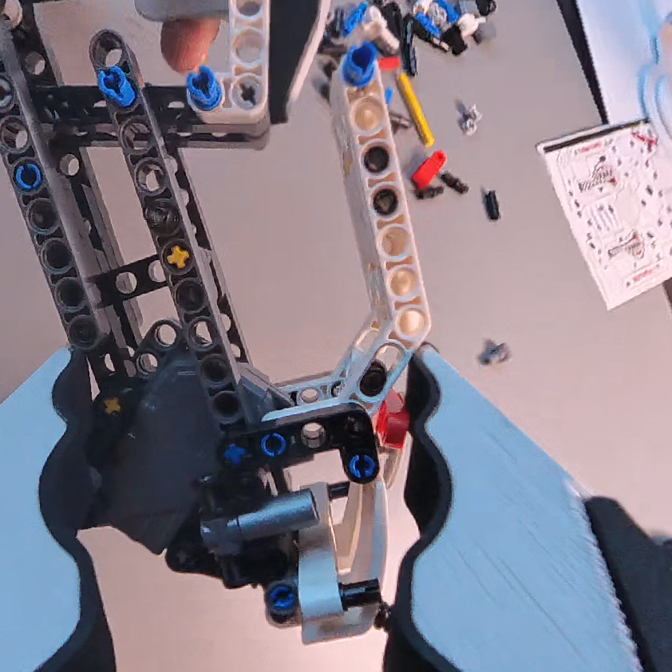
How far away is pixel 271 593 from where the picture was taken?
0.123m

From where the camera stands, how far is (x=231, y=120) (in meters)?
0.134

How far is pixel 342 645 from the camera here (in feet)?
0.798

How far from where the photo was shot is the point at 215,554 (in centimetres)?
12.5

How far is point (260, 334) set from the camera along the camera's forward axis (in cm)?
26.5

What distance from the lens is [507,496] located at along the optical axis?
93 mm

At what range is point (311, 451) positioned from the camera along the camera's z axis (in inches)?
5.00

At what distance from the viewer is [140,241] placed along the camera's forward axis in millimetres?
248
